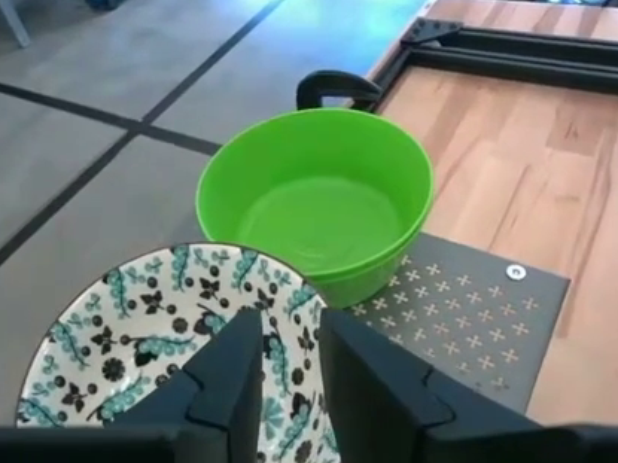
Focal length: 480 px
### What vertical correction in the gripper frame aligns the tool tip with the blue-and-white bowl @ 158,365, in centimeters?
Move 6.7 centimeters down.

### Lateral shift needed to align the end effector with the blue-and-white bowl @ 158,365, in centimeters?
Probably 5.1 centimeters to the left.

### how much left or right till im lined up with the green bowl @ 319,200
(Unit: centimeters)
It's 3.2 centimeters to the right.

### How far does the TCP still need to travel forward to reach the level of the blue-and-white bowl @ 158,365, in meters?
Roughly 0.088 meters.

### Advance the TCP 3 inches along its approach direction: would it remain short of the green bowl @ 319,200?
Yes

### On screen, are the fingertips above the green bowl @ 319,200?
No.

